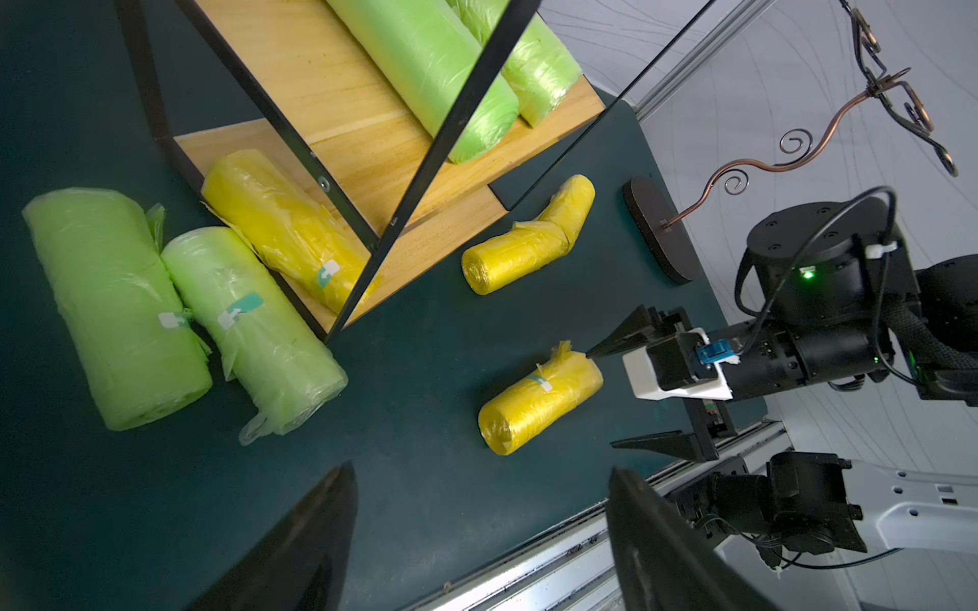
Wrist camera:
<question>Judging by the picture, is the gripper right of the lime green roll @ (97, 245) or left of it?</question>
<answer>Right</answer>
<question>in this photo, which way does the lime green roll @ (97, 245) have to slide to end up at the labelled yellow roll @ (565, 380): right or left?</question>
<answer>Right</answer>
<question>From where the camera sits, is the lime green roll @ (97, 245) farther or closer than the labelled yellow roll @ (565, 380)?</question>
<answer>Closer</answer>
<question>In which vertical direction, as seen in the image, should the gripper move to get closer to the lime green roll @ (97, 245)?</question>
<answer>Up</answer>
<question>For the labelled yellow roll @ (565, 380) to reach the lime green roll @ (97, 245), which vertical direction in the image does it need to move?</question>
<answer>Up</answer>
